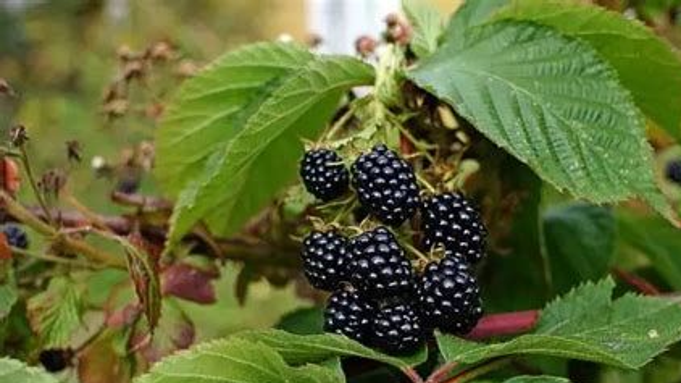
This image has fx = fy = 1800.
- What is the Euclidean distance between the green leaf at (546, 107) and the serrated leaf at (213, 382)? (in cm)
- 15.5 cm
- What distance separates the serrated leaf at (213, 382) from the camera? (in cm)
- It's 47.3 cm away.
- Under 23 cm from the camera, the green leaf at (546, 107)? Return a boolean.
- false
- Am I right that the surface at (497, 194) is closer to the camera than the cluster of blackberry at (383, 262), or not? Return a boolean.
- false
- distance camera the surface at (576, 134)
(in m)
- About 0.562 m.
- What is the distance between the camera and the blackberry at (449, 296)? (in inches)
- The blackberry at (449, 296) sits about 20.2 in away.
